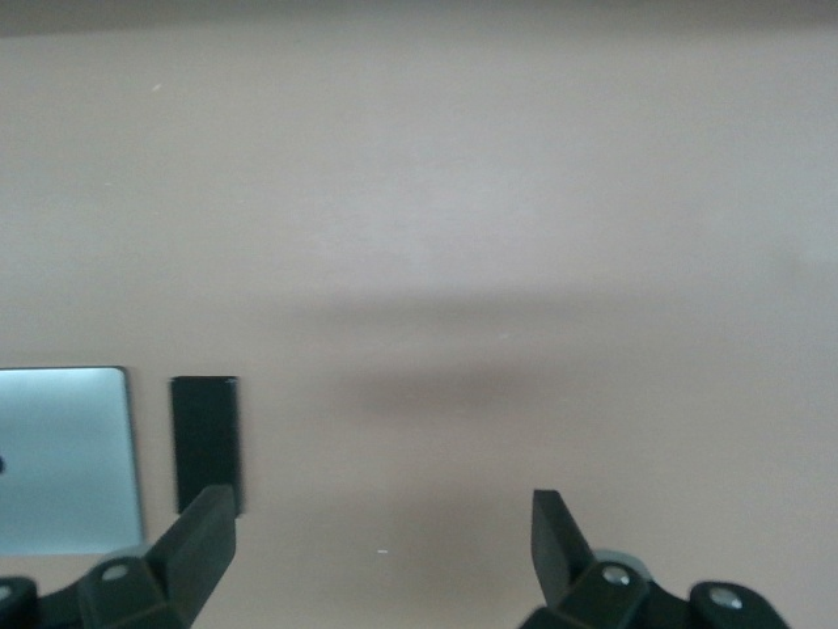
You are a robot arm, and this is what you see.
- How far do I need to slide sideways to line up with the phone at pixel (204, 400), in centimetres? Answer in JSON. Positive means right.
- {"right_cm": -22.2}
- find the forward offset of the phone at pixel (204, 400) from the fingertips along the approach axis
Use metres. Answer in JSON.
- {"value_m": 0.380}
